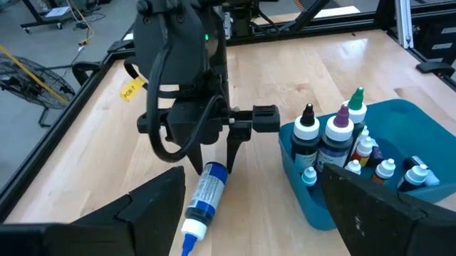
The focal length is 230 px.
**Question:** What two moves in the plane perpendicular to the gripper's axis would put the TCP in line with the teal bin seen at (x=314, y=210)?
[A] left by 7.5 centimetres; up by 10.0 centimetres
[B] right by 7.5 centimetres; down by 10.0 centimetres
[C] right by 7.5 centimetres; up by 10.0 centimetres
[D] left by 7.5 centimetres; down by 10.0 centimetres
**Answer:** [B]

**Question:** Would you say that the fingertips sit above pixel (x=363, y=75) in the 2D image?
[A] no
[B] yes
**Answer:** [A]

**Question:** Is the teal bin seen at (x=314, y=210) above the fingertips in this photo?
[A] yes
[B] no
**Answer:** [B]

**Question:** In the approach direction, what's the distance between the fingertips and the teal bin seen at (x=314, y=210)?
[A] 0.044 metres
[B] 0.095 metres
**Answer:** [B]

